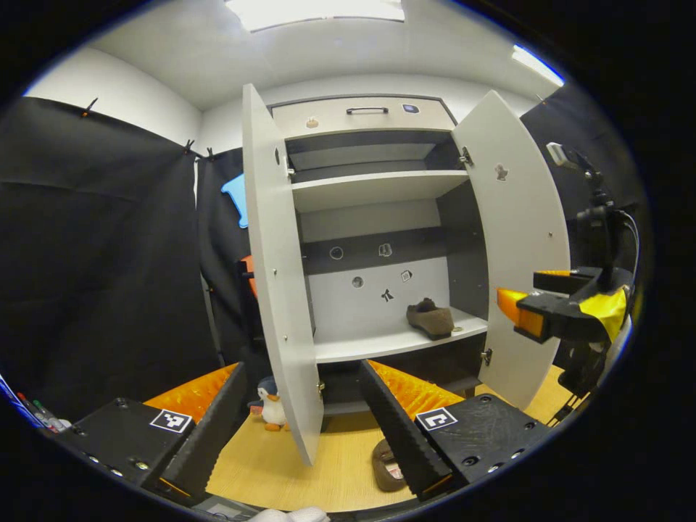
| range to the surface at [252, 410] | 60.1 cm. |
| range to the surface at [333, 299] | 78.7 cm. |
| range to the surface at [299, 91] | 179.8 cm. |
